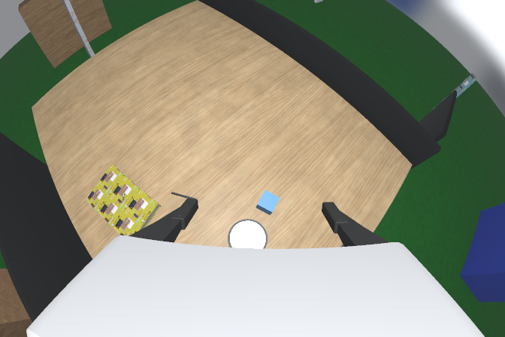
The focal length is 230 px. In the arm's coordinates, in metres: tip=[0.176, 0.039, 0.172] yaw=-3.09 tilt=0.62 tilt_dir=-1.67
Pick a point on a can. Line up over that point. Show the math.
Can: pixel (247, 235)
Going straight down, the gripper lands at: (243, 235)
Gap right in the picture ≈ 0.008 m
Gap up in the picture ≈ 0.001 m
Picture right, in the arm's axes = (cos(yaw), sin(yaw)) = (cos(-3.09), sin(-3.09)) = (-0.999, -0.052)
Picture up, in the arm's axes = (-sin(yaw), cos(yaw)) = (0.052, -0.999)
Move = gap right × picture right + gap up × picture up = 0.008 × (-0.999, -0.052) + 0.001 × (0.052, -0.999) = (-0.008, -0.001) m
Goal = tip + move = (0.176, 0.039) + (-0.008, -0.001) = (0.168, 0.038) m
Length of the move = √((-0.008)² + (-0.001)²) = 0.008 m
Lined up to begin with (within 0.02 m)? 0.008 < 0.02, so yes
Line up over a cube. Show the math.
Cube: pixel (267, 202)
Going straight down, the gripper lands at: (243, 235)
Gap right in the picture ≈ 0.055 m
Gap up in the picture ≈ 0.080 m
Picture right, in the arm's axes = (cos(yaw), sin(yaw)) = (cos(-3.09), sin(-3.09)) = (-0.999, -0.052)
Picture up, in the arm's axes = (-sin(yaw), cos(yaw)) = (0.052, -0.999)
Move = gap right × picture right + gap up × picture up = 0.055 × (-0.999, -0.052) + 0.080 × (0.052, -0.999) = (-0.051, -0.083) m
Goal = tip + move = (0.176, 0.039) + (-0.051, -0.083) = (0.125, -0.044) m
Length of the move = √((-0.051)² + (-0.083)²) = 0.097 m
Lined up to begin with (within 0.02 m)? 0.097 ≥ 0.02, so no
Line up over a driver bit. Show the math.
Driver bit: pixel (182, 195)
Going straight down, the gripper lands at: (243, 235)
Gap right in the picture ≈ -0.146 m
Gap up in the picture ≈ 0.090 m
Picture right, in the arm's axes = (cos(yaw), sin(yaw)) = (cos(-3.09), sin(-3.09)) = (-0.999, -0.052)
Picture up, in the arm's axes = (-sin(yaw), cos(yaw)) = (0.052, -0.999)
Move = gap right × picture right + gap up × picture up = -0.146 × (-0.999, -0.052) + 0.090 × (0.052, -0.999) = (0.151, -0.082) m
Goal = tip + move = (0.176, 0.039) + (0.151, -0.082) = (0.327, -0.043) m
Length of the move = √(0.151² + (-0.082)²) = 0.172 m
Lined up to begin with (within 0.02 m)? 0.172 ≥ 0.02, so no
